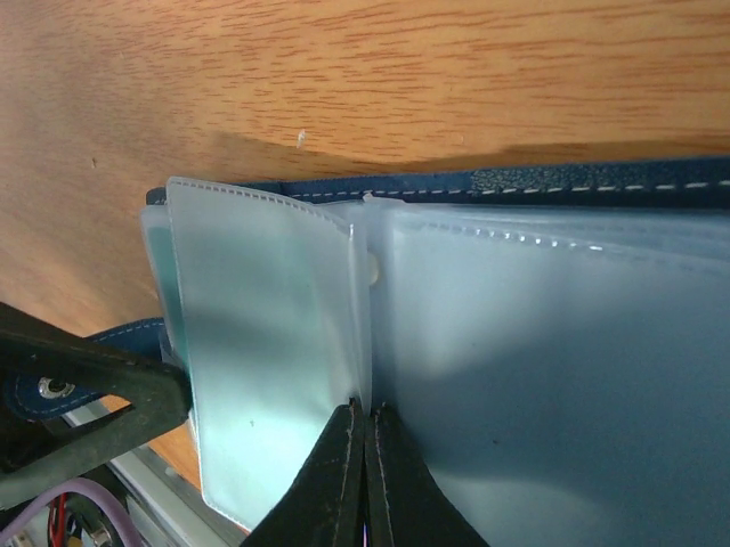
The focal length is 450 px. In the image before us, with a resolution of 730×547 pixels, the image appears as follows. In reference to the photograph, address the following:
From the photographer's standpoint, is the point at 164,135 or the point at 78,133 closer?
the point at 164,135

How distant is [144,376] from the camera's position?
0.12m

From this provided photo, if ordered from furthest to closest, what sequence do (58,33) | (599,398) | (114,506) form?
1. (114,506)
2. (58,33)
3. (599,398)

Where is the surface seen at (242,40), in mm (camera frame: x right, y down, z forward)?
(-25, -48, 94)

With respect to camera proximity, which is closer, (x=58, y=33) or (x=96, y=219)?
(x=58, y=33)

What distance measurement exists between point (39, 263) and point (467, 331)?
0.24 metres

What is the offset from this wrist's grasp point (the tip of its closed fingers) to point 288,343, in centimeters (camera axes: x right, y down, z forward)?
(-1.6, -1.9, -0.3)

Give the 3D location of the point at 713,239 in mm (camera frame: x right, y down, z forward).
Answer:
(39, -3, 49)

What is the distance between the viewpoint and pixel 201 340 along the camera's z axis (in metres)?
0.11

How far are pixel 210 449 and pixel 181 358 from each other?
0.03 meters

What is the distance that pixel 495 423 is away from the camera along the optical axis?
0.07 meters

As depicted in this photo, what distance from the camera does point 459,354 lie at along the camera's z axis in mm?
72

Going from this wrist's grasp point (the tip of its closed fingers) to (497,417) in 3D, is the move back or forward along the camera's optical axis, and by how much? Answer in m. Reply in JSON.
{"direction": "back", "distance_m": 0.024}

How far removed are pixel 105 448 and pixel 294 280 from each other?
0.297 feet

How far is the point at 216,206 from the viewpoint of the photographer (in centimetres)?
9.1

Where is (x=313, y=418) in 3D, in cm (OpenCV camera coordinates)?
(-1.0, 3.2, 9.6)

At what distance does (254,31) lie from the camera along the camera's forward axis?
9.0 cm

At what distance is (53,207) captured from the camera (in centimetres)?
19.3

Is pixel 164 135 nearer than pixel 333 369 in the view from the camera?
No

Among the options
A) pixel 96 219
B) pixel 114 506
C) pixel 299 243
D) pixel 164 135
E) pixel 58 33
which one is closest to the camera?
pixel 299 243

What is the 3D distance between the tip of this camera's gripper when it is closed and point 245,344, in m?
0.03

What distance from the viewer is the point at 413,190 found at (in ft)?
0.24

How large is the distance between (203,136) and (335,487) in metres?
0.09

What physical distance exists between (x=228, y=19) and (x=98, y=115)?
0.07 m

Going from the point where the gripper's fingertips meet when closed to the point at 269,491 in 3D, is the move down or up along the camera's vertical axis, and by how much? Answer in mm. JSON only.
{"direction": "down", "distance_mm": 22}

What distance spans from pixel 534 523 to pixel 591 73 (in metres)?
0.07

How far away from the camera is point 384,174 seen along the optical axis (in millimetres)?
79
